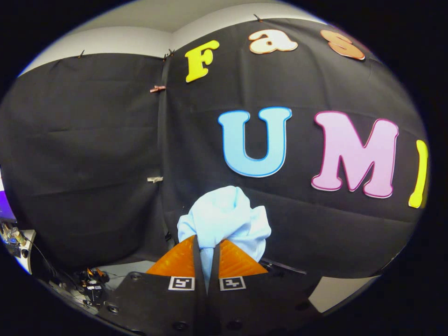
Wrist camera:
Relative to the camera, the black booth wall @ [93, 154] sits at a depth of 654 millimeters.
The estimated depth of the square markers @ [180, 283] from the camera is 57 millimeters.
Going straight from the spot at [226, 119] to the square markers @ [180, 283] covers 719 millimeters.
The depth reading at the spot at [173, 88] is 879 millimeters.
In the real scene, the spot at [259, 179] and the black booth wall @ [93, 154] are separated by 933 millimeters, point to point.
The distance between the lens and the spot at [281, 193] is 598 millimeters.
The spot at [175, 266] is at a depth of 78 millimeters.
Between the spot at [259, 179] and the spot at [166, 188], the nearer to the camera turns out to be the spot at [259, 179].
